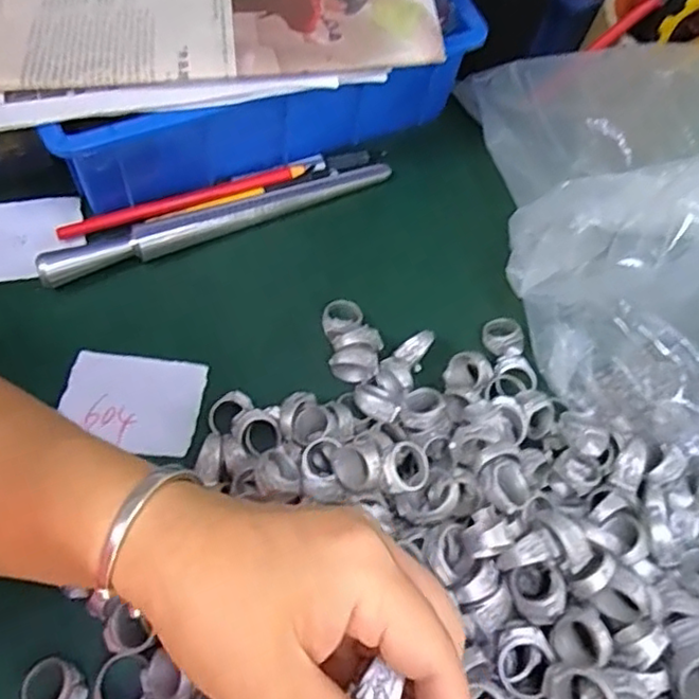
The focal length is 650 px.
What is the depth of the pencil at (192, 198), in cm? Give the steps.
Edges: (56, 237), (320, 165)
Real span across the view ≈ 18.5 cm
Span in the image = √((320 - 56)² + (237 - 165)²) = 274 px
Distance from the camera = focal length · real span / span in the image = 650 · 18.5 / 274 = 43.9 cm
